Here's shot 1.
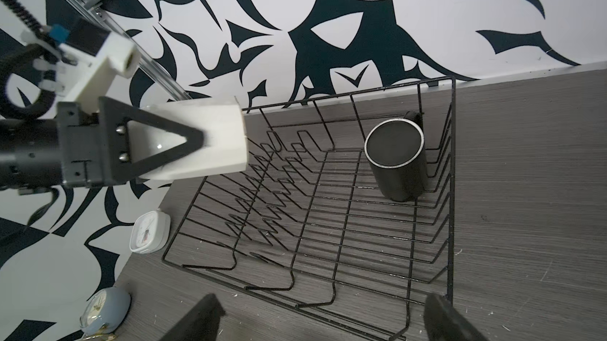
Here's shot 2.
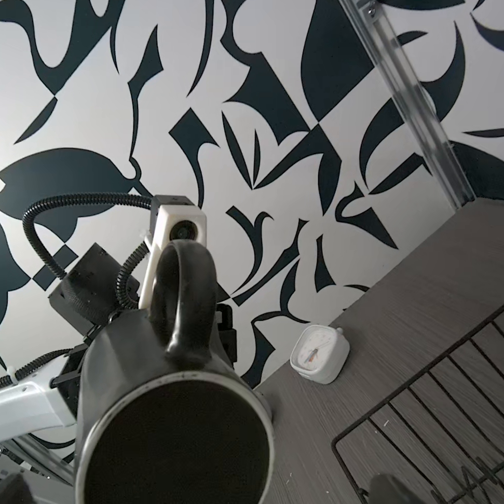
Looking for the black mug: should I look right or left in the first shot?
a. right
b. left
a.
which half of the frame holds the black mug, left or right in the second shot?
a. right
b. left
b.
